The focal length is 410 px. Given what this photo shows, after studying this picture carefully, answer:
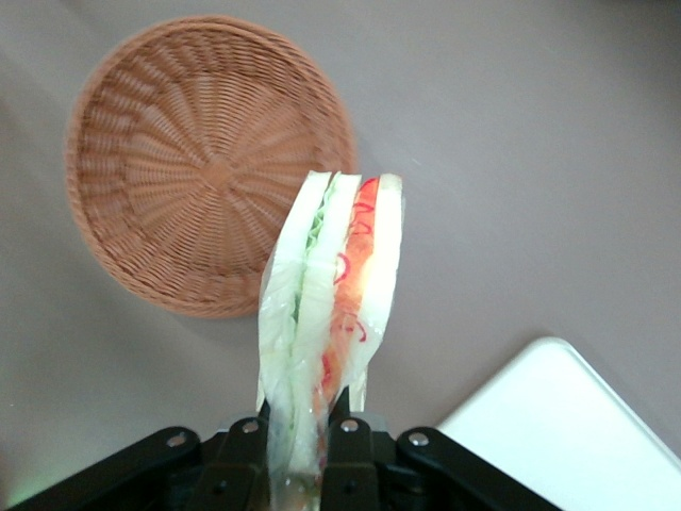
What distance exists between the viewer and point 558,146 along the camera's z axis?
1.457ft

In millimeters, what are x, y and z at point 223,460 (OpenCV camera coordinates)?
(-29, 48, 98)

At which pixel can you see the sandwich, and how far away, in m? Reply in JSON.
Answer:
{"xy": [334, 310], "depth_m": 0.147}

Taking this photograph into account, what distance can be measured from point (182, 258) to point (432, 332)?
292 millimetres

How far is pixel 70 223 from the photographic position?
467 millimetres

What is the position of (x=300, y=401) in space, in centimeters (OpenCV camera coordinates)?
(-1.4, 4.7, 13.7)

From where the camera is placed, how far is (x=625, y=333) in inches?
18.26

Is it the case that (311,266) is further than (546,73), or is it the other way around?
(546,73)

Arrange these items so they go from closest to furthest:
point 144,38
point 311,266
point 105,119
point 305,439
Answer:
point 305,439 → point 311,266 → point 144,38 → point 105,119

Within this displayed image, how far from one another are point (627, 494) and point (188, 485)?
57.2 centimetres

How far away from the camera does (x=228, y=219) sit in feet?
1.468

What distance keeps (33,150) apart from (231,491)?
1.721 ft

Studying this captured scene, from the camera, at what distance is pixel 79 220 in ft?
1.362

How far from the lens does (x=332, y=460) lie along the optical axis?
0.319 feet

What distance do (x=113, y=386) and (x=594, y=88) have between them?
63.7 cm

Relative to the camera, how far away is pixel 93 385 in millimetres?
488

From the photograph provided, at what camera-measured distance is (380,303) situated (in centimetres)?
15.3

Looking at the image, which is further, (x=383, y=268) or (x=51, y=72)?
(x=51, y=72)
